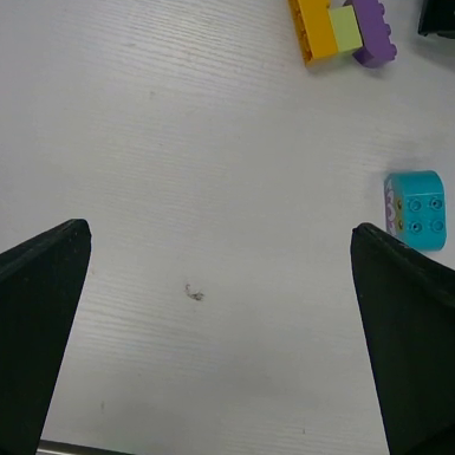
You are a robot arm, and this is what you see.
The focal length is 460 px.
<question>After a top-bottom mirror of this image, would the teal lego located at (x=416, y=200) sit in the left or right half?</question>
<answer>right</answer>
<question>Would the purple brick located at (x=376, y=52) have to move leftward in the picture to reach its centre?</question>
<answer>yes</answer>
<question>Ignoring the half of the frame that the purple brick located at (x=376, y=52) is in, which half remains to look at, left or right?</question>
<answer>left</answer>
